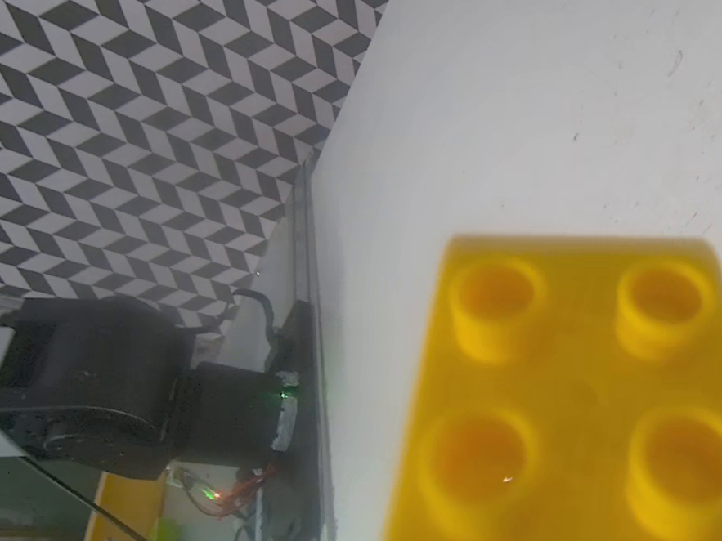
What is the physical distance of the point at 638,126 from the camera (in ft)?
0.514

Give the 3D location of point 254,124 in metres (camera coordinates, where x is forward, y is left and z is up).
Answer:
(0.596, 0.093, 0.130)

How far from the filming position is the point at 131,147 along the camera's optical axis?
23.99 inches

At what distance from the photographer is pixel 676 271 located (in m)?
0.057

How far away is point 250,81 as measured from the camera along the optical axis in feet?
1.872

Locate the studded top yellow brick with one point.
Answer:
(589, 485)

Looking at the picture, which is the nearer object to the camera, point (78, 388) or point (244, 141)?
point (78, 388)

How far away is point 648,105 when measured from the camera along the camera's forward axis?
0.509ft

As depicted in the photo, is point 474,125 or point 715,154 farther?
point 474,125

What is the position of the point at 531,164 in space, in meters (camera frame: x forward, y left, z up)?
(0.204, -0.066, 0.038)

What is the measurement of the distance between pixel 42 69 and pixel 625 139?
1.763 feet

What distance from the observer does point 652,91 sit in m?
0.155

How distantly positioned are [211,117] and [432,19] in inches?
12.11

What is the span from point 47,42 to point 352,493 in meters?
0.462

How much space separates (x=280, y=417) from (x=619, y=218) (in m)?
0.271

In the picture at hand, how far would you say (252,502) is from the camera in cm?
39.6

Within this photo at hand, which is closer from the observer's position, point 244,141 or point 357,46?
point 357,46

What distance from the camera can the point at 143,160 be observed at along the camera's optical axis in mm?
617
